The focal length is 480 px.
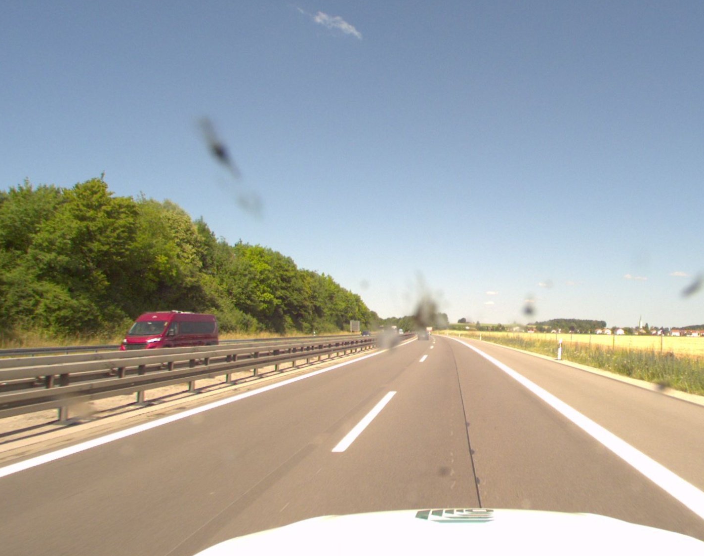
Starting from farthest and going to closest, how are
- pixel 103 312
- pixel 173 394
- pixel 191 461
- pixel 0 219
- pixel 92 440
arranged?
pixel 103 312
pixel 0 219
pixel 173 394
pixel 92 440
pixel 191 461

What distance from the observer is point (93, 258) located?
1499 inches

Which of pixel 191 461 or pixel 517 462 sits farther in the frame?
pixel 191 461

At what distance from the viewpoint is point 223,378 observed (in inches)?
633

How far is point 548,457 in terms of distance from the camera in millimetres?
5072

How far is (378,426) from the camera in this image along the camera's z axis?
749 centimetres

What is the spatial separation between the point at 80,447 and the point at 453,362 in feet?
53.7

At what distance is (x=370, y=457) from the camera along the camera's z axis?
5.69 meters

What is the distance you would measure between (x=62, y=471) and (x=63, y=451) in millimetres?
1129

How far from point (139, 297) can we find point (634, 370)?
4060cm

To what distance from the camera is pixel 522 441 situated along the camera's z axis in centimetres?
594

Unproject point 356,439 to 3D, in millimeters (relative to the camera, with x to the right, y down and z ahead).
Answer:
(110, 2253, 6677)

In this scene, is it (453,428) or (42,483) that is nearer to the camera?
(42,483)

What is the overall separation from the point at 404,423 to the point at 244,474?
315cm

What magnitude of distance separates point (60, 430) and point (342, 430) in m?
4.50

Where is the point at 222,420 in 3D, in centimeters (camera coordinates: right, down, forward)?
(-219, 251, 889)

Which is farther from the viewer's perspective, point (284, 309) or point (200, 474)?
point (284, 309)

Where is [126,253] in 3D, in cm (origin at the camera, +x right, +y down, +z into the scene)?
(-1548, -151, 3864)

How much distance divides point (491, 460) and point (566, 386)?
7583mm

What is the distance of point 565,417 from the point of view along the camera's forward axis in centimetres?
741

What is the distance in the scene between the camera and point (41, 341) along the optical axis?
31.8 m

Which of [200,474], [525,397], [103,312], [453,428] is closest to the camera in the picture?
[200,474]

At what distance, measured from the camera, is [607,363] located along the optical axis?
17.3 m
